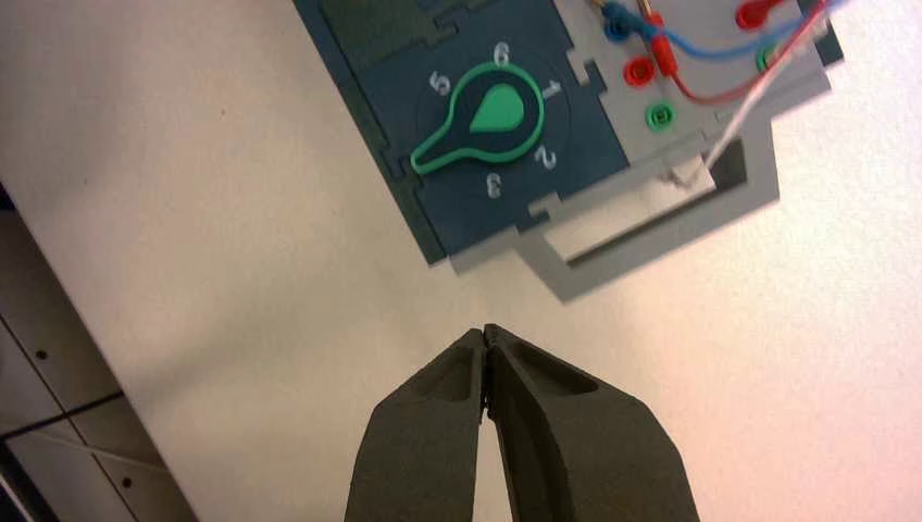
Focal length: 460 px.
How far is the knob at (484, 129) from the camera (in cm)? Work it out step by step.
Actual size ≈ 3.9 cm
Endpoints: (448, 106), (523, 154)
Size in the image = √((523 − 448)² + (154 − 106)²) = 89 px
Distance from the camera = focal length × actual size / size in the image = 460 × 3.9 / 89 = 20.2 cm
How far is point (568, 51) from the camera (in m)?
0.219
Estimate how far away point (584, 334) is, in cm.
32.4
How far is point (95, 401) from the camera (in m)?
0.430
